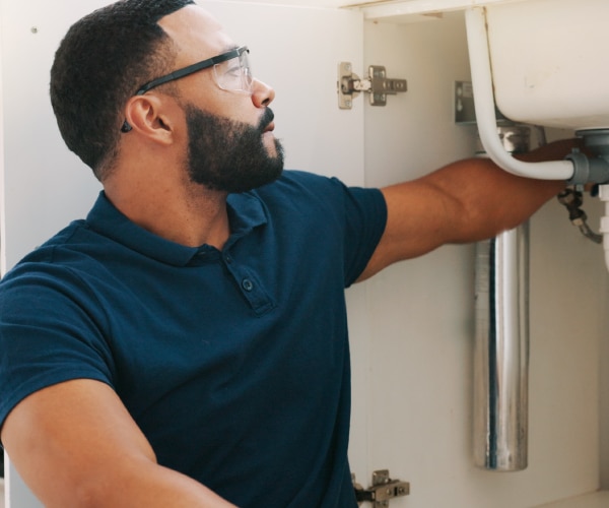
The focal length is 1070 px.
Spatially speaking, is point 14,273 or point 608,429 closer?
point 14,273

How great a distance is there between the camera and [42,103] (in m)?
1.25

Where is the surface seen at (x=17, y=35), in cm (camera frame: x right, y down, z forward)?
(-32, -25, 121)

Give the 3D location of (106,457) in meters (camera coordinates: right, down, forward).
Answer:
(-0.19, 0.19, 1.00)

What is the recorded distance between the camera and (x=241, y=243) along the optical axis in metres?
1.29

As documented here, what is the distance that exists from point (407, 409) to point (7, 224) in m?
0.67

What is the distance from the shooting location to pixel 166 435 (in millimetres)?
1183

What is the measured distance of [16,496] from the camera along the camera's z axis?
1.24m

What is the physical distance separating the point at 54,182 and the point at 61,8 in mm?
202

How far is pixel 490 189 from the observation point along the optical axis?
4.82 feet

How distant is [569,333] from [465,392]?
265mm

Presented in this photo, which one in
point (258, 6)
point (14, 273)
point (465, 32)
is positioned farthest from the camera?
point (465, 32)

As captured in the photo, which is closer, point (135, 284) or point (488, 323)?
point (135, 284)

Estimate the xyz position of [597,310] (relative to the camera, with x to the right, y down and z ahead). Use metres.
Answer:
(0.51, 0.10, 1.87)

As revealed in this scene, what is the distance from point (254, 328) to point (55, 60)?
381 mm

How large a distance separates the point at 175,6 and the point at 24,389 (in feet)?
1.59

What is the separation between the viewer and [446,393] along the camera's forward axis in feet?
5.38

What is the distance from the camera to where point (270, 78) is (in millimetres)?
1397

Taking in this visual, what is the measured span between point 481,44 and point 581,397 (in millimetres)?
760

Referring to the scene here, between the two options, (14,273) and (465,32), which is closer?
(14,273)

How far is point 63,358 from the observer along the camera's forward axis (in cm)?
104

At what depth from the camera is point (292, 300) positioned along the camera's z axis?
4.22 feet

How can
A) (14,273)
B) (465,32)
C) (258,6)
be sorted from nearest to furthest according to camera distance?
(14,273)
(258,6)
(465,32)
